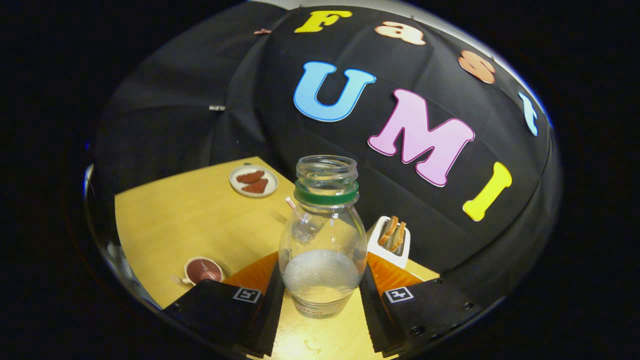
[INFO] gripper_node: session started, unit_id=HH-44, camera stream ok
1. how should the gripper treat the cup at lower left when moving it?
Keep it level and move it slowly so nothing inside spills.
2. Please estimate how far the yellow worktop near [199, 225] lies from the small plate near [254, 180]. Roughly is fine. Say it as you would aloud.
thirteen inches
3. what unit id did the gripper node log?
The logged unit id is HH-44.
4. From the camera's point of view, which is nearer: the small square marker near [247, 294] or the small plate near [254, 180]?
the small square marker
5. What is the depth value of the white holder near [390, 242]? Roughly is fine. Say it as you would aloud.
fourteen inches
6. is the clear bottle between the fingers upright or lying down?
Standing upright
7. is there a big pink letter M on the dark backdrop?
Yes, there's a large pink M on it.
